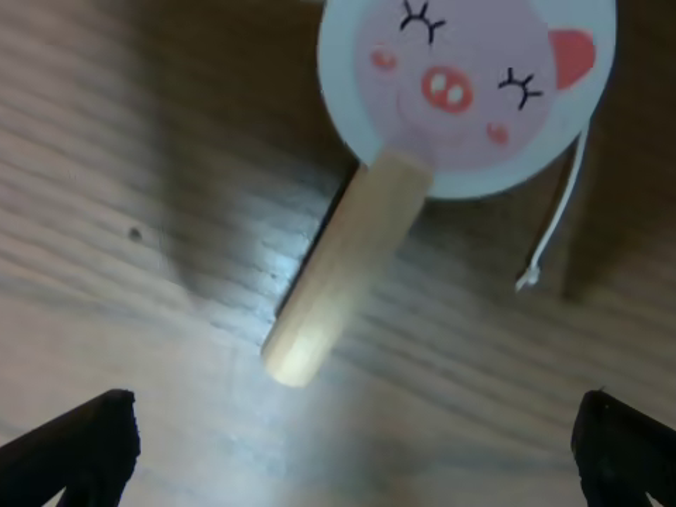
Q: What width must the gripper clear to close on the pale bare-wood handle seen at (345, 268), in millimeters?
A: 14
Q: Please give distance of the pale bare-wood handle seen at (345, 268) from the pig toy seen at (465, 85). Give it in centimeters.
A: 4.1
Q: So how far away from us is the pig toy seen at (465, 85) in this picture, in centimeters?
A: 7.9
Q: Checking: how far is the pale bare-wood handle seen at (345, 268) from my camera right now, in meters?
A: 0.093
